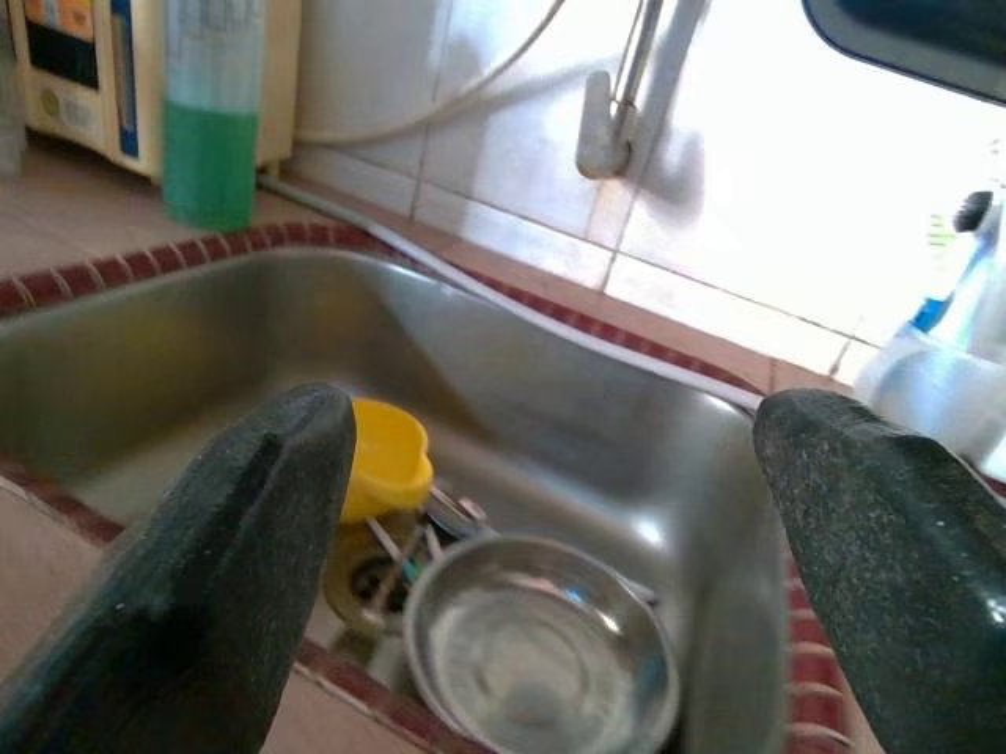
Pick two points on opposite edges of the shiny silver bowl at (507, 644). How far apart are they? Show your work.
Real size ~ 16.1 cm
Edge pixels: (406, 644), (668, 644)
Apparent size = 668 - 406 = 262 px
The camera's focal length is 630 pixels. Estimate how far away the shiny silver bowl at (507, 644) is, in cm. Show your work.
Depth = focal length * real size / apparent size = 630 * 16.1 / 262 = 38.7 cm
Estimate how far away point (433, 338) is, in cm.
50.1
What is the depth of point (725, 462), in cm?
41.7
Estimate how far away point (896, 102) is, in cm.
41.5
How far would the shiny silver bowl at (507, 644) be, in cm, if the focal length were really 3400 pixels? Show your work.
Depth = focal length * real size / apparent size = 3400 * 16.1 / 262 = 208.9 cm
